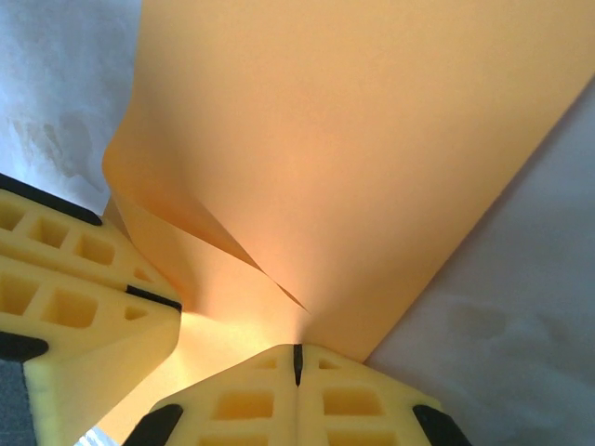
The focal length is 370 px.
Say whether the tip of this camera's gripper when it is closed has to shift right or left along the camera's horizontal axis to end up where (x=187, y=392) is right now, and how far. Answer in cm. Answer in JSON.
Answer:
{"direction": "left", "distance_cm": 2.1}

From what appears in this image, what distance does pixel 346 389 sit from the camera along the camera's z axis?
71mm

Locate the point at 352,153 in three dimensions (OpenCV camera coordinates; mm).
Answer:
(11, -14, 72)

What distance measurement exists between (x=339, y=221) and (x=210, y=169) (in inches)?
1.57

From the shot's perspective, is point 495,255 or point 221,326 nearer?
point 495,255

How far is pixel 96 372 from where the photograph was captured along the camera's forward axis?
0.264 ft

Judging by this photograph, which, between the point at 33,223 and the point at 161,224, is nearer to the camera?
the point at 33,223

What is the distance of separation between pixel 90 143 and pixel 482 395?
14.4 cm

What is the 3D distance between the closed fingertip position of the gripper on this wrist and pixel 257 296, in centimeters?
2.1

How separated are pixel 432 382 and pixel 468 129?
50 mm

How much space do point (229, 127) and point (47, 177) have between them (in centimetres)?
12.5

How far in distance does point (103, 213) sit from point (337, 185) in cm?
9.8

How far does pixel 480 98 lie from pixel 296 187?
4.0 centimetres

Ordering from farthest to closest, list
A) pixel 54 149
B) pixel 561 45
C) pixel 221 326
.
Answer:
pixel 54 149, pixel 221 326, pixel 561 45

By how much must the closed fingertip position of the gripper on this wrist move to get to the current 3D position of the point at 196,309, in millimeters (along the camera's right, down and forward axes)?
(-33, -9, 25)

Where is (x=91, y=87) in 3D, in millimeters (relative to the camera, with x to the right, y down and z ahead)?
(-70, -47, 123)

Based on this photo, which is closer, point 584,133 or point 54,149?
point 584,133

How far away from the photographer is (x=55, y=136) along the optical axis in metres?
0.151

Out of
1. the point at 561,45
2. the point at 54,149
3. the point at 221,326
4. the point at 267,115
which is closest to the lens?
the point at 561,45

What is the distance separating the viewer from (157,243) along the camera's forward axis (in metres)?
0.118

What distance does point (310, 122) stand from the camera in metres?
0.076

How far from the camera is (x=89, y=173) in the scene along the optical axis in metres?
0.141

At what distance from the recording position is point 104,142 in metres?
0.128

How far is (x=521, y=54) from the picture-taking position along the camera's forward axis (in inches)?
2.04

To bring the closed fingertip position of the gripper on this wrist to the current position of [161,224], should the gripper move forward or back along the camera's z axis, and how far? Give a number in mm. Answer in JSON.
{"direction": "forward", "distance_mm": 22}

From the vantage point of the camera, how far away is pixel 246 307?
10.3 cm

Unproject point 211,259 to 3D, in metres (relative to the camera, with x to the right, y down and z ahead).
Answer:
(-0.025, 0.009, 0.106)
